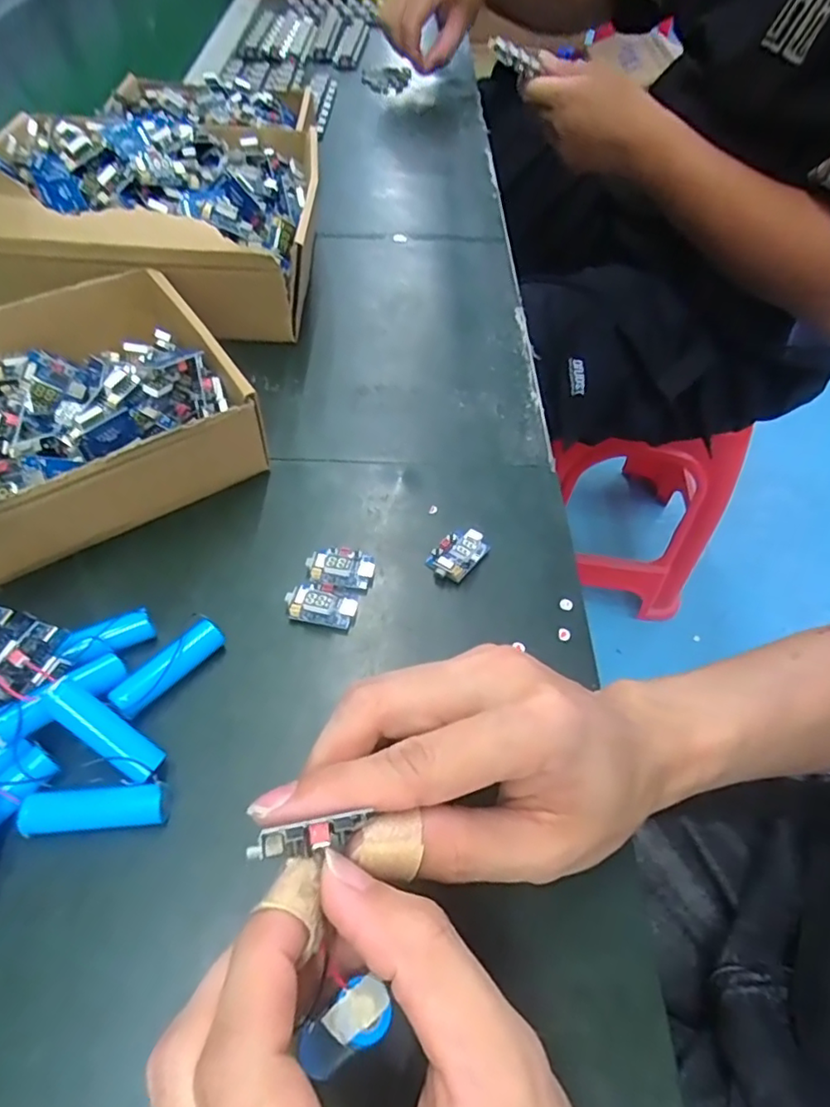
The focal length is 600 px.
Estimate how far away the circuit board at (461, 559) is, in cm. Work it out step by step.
Edge pixels: (479, 531), (436, 577)
Real size ≈ 3.2 cm
Size in pixels = √((479 - 436)² + (577 - 531)²) = 63 px
Depth = focal length · real size / size in pixels = 600 · 3.2 / 63 = 30.5 cm
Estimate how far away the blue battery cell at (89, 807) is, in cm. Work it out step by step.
Edge pixels: (16, 816), (164, 804)
Real size ≈ 5.6 cm
Size in pixels = √((164 - 16)² + (816 - 804)²) = 148 px
Depth = focal length · real size / size in pixels = 600 · 5.6 / 148 = 22.7 cm
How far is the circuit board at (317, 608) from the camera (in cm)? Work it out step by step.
Edge pixels: (285, 599), (356, 615)
Real size ≈ 3.4 cm
Size in pixels = √((356 - 285)² + (615 - 599)²) = 73 px
Depth = focal length · real size / size in pixels = 600 · 3.4 / 73 = 27.9 cm
